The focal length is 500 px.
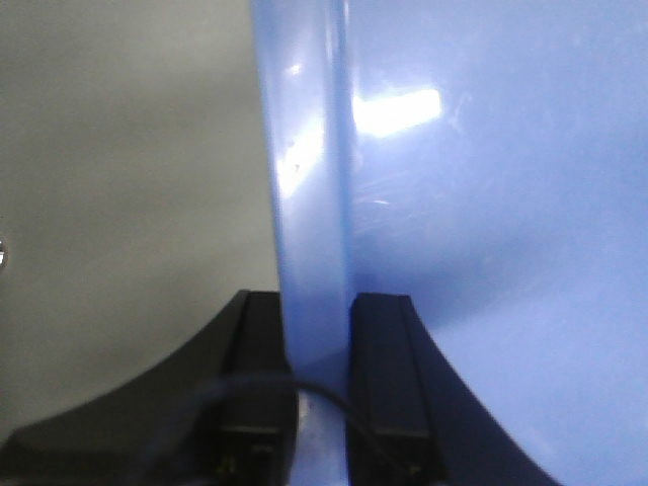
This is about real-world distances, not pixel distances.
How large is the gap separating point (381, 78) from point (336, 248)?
4.9 centimetres

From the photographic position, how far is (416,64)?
12.3 centimetres

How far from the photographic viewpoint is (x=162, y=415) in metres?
0.066

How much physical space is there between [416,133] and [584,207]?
5.2 cm

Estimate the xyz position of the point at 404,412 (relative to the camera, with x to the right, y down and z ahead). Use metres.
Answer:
(0.013, 0.027, 0.072)

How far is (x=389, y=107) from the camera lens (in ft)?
0.410

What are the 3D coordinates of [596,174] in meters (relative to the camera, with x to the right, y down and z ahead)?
(0.077, -0.012, 0.136)

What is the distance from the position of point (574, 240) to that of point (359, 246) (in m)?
0.059

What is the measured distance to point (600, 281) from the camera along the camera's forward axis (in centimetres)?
14.3

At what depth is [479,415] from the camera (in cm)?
7.3

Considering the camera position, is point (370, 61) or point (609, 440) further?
point (609, 440)

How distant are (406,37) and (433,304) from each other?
0.228ft

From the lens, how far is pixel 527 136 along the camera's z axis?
129 mm

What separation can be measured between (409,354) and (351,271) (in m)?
0.051

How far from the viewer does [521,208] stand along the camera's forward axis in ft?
0.437

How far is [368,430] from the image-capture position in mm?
71

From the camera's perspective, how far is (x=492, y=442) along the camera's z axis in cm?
6.7

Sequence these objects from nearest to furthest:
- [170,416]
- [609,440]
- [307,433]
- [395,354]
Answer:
[170,416]
[395,354]
[307,433]
[609,440]

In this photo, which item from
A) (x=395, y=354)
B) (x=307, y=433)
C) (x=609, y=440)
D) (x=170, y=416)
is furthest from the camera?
(x=609, y=440)

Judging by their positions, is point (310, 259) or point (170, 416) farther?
point (310, 259)

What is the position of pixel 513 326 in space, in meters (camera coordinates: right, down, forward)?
(0.057, 0.030, 0.142)

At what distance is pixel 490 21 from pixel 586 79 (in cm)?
3.0

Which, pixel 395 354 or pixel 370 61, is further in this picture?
pixel 370 61
